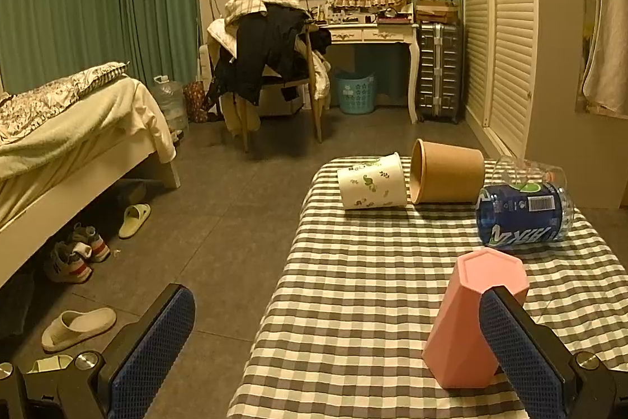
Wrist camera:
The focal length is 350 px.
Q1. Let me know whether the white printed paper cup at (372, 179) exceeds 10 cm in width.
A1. no

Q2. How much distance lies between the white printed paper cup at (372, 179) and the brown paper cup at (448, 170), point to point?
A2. 9.8 cm

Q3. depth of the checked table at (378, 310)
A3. 30.1 cm

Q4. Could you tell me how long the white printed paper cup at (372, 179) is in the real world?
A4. 8.4 cm

